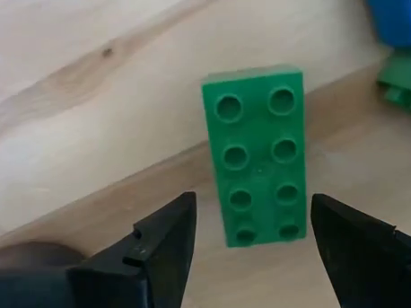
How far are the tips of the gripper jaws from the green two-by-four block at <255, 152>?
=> About 24 millimetres.
